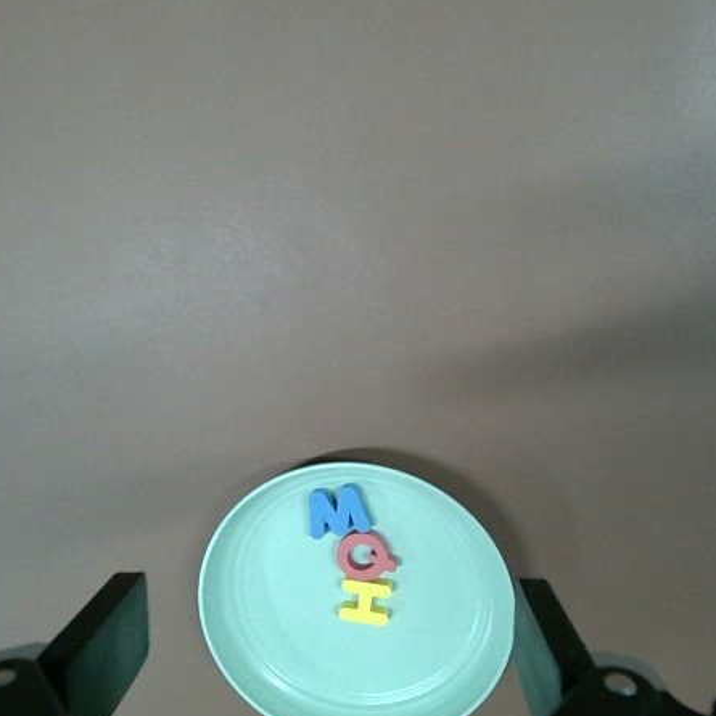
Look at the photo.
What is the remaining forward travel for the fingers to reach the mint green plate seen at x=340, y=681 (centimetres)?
24.4

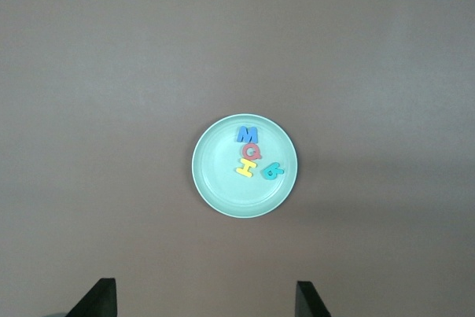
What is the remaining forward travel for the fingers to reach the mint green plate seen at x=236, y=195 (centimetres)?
44.8

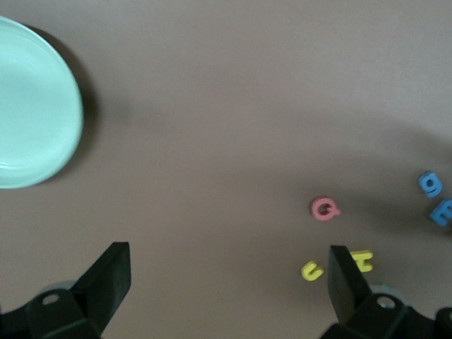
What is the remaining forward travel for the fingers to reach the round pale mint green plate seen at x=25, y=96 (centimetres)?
24.2

